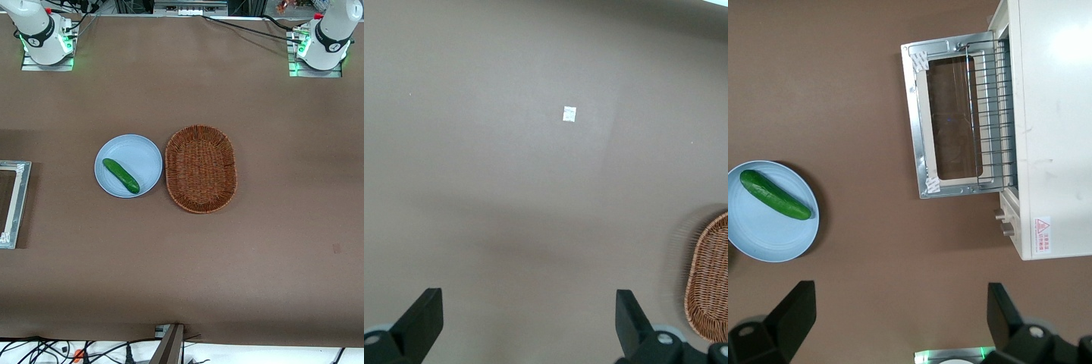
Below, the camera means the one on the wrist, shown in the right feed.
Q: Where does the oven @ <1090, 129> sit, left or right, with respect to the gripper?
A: Right, as far as I can tell.
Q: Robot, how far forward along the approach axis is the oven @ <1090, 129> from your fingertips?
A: Estimated 227mm.
